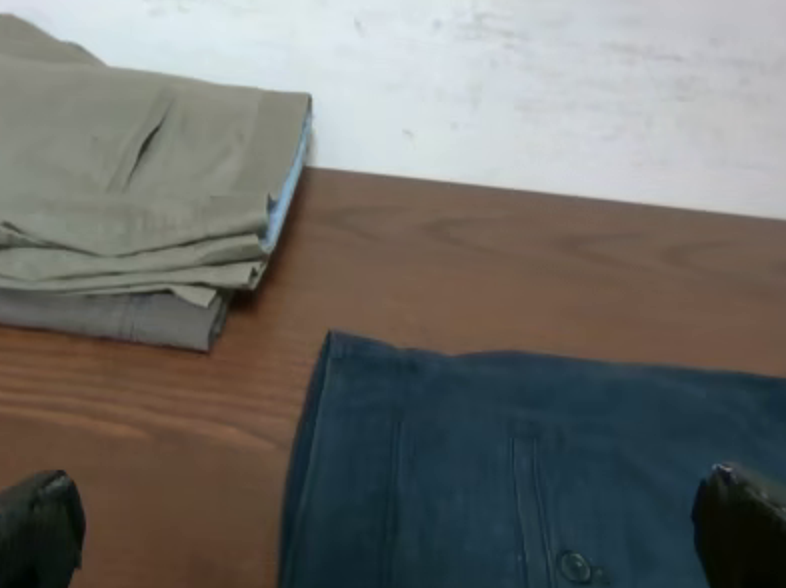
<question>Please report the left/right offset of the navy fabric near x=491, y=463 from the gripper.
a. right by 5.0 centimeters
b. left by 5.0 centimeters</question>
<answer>a. right by 5.0 centimeters</answer>
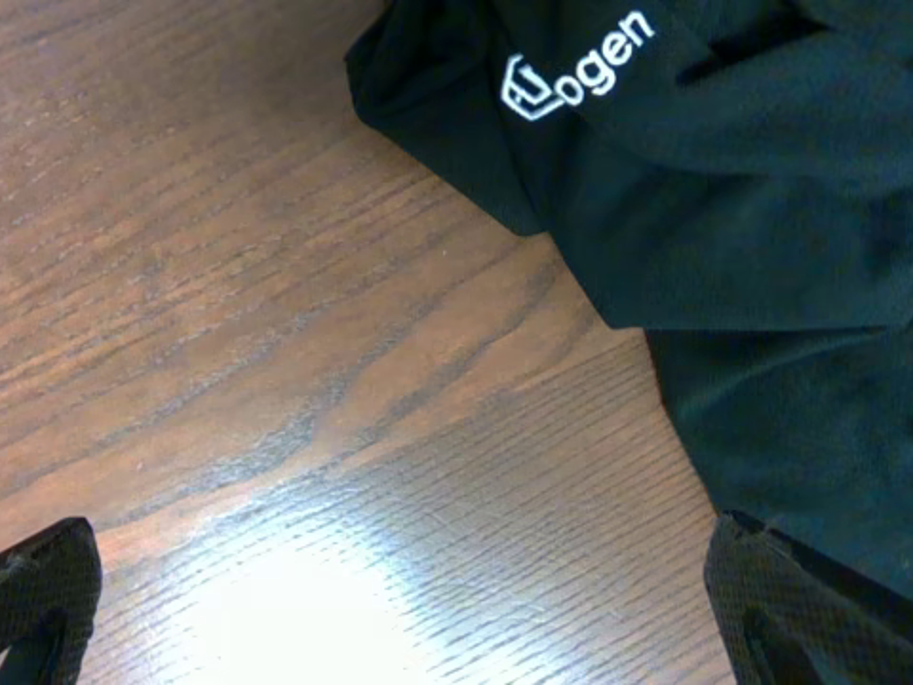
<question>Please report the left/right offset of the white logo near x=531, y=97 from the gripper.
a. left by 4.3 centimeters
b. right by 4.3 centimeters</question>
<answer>b. right by 4.3 centimeters</answer>
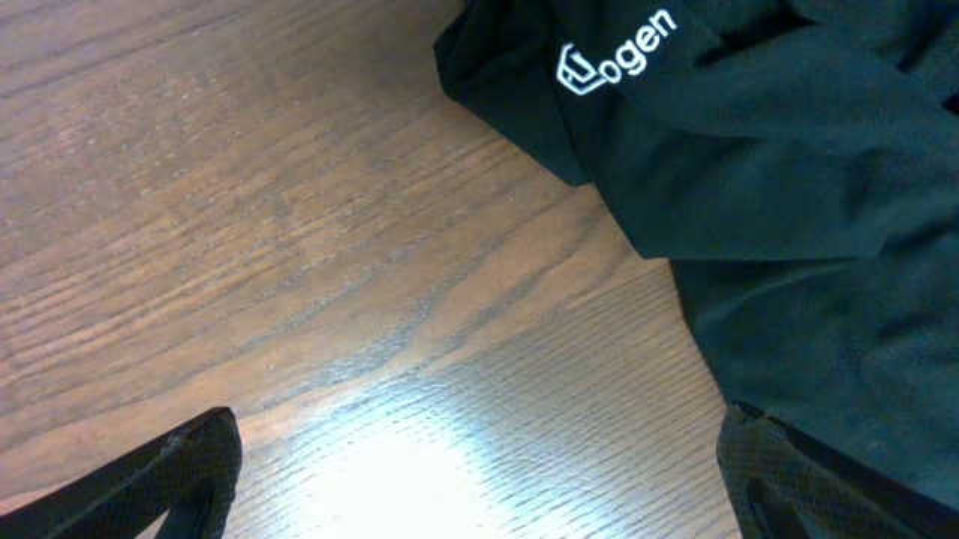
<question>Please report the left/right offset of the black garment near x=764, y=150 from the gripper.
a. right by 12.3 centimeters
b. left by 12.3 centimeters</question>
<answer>a. right by 12.3 centimeters</answer>
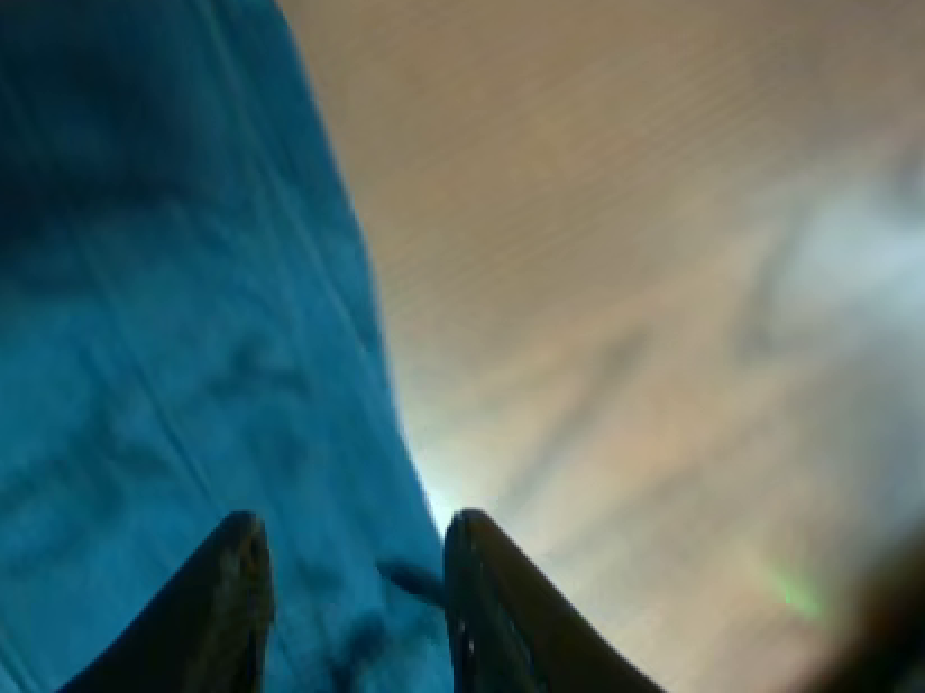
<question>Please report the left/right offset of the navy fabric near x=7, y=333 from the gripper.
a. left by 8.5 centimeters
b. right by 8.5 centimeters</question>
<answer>a. left by 8.5 centimeters</answer>
